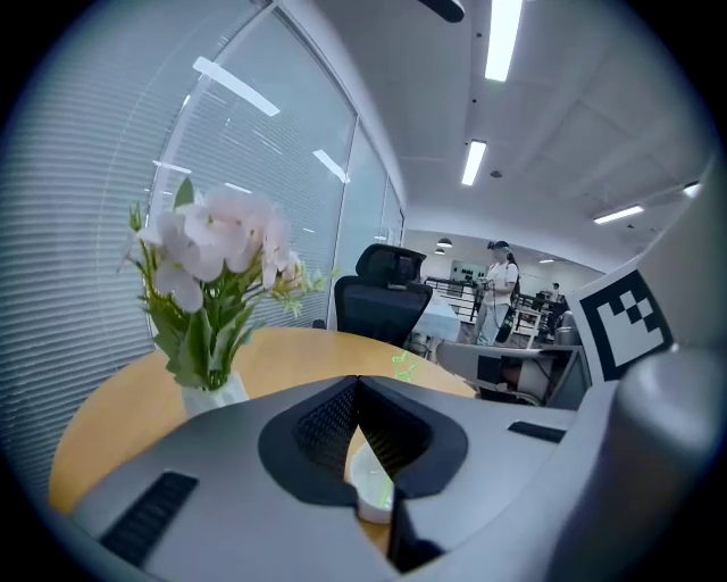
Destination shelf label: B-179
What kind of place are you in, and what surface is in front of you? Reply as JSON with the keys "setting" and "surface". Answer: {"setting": "indoor office-like room", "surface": "round wooden table"}
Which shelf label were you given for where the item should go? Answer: The item should go to the shelf labelled B-179.
What's the depth to the surface at (368,298)? Reply in plain English. Answer: 77.9cm, roughly.
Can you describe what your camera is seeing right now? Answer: My gripper is over a round wooden table that holds a vase of pale pink and white flowers and a small white container, with an office chair and a standing person in the room behind.
